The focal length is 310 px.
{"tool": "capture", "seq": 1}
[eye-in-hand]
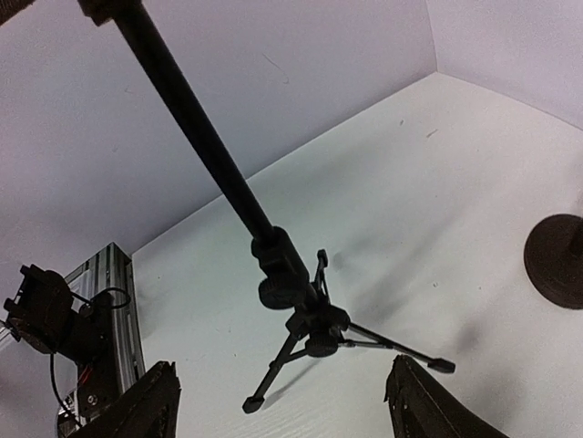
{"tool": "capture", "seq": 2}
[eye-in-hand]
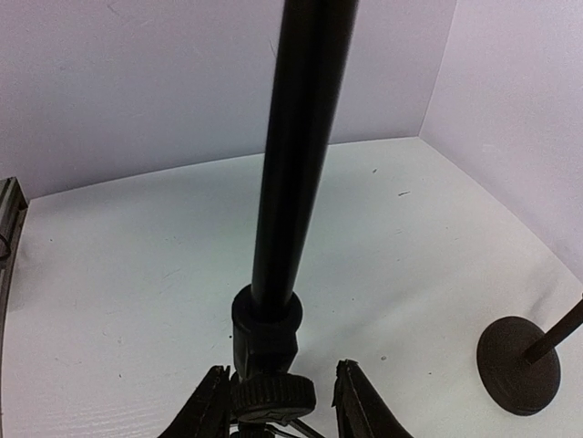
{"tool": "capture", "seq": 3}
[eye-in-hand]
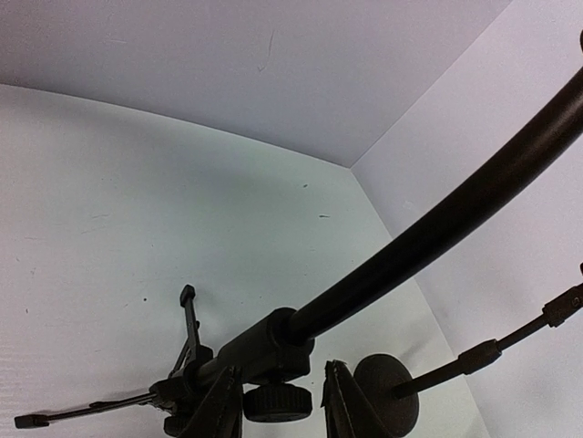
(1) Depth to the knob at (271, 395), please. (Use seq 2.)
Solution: 6.8 cm
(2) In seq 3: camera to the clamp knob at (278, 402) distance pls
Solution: 8.5 cm
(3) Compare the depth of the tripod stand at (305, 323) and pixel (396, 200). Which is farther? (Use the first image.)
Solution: pixel (396, 200)
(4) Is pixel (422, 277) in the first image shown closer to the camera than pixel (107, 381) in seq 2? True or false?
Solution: false
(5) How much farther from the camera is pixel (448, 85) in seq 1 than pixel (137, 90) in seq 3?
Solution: 14.7 cm
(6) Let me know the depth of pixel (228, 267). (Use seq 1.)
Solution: 40.4 cm
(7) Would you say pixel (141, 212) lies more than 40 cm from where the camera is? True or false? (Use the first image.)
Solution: true
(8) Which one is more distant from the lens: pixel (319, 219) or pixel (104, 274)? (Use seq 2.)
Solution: pixel (319, 219)
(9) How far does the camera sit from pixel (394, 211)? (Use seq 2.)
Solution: 40.0 cm
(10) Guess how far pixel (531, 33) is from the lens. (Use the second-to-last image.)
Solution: 33.2 cm
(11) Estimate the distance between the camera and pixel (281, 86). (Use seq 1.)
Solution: 47.5 cm
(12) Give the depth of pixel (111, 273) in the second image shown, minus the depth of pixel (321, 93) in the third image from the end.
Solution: -23.2 cm
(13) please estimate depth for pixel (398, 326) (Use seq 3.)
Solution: 42.7 cm
